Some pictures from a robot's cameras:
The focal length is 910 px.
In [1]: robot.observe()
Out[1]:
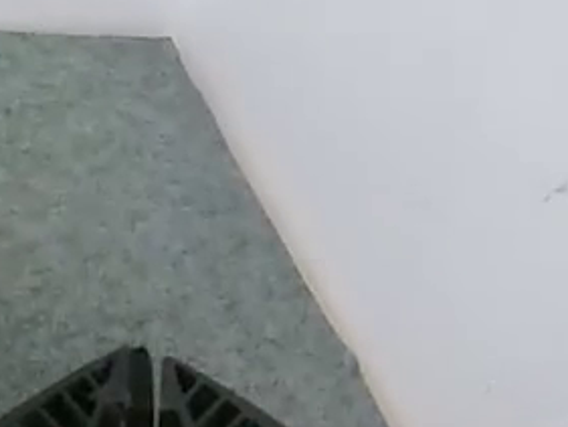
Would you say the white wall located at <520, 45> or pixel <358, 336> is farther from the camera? Pixel <358, 336>
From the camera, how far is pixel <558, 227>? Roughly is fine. 49cm
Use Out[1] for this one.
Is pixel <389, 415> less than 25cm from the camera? No
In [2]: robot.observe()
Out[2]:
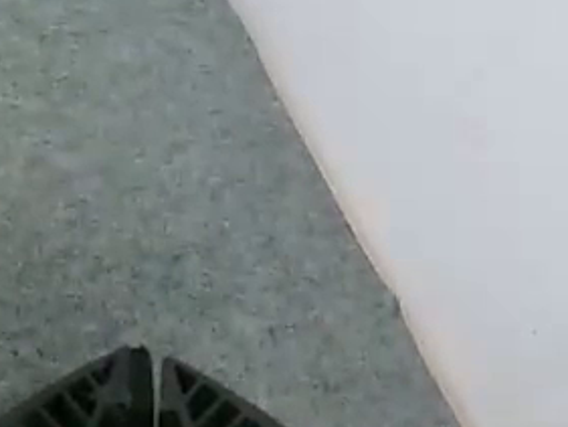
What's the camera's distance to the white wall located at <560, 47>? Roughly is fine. 48cm
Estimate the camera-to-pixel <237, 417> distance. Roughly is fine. 12cm
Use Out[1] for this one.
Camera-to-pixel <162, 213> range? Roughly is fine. 60cm
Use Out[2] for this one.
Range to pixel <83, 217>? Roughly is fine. 51cm
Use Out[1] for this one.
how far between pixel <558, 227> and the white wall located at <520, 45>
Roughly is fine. 10cm
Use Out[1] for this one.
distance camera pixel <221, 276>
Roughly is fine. 59cm
